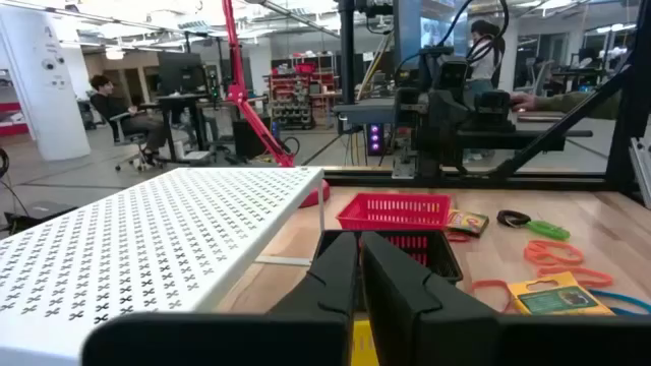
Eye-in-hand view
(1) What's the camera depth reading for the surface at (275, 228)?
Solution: About 0.28 m.
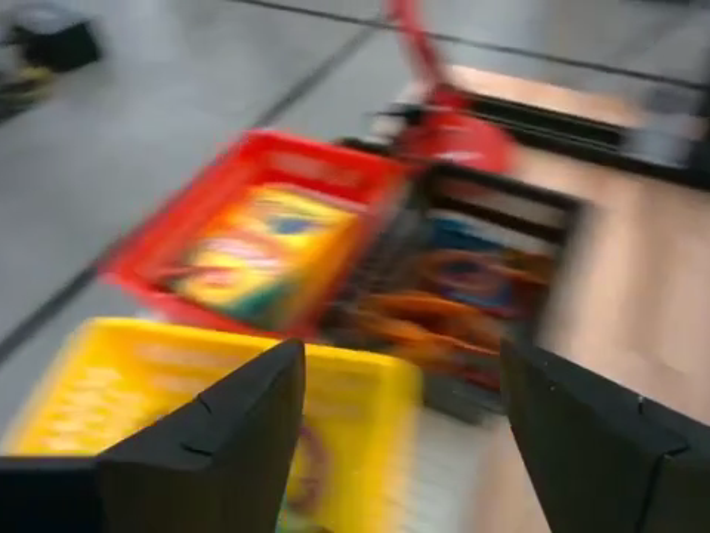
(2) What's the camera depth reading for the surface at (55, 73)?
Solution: About 2.70 m.
